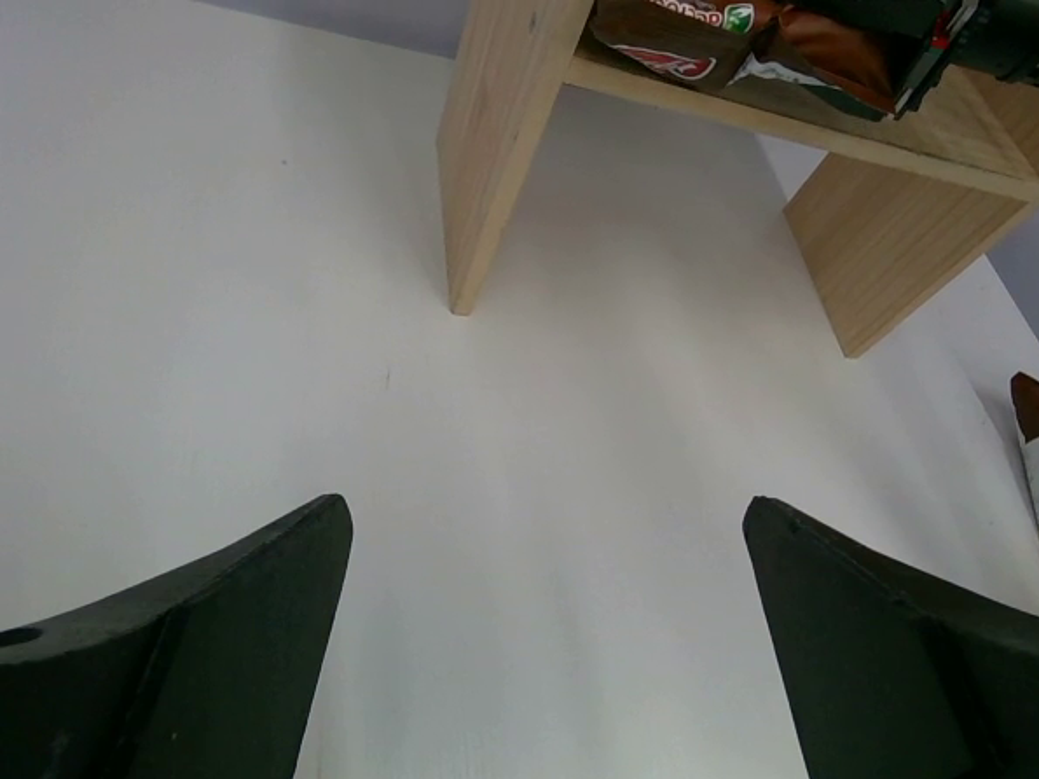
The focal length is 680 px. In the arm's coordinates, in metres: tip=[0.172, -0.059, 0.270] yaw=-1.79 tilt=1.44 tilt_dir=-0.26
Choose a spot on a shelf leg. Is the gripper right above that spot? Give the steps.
Shelf leg: pixel (517, 42)
Spot straight below the gripper: (385, 713)
Offset right in the image ≈ 0.000 m
Offset up in the image ≈ 0.330 m
Image right, in the arm's axes = (cos(yaw), sin(yaw)) = (cos(-1.79), sin(-1.79)) = (-0.217, -0.976)
Image up, in the arm's axes = (-sin(yaw), cos(yaw)) = (0.976, -0.217)
Move = offset right × image right + offset up × image up = 0.000 × (-0.217, -0.976) + 0.330 × (0.976, -0.217) = (0.322, -0.072) m
New position = tip + move = (0.172, -0.059) + (0.322, -0.072) = (0.494, -0.131) m
Distance to move = √(0.322² + (-0.072)²) = 0.330 m
Lined up (within 0.02 m)? 0.330 ≥ 0.02, so no
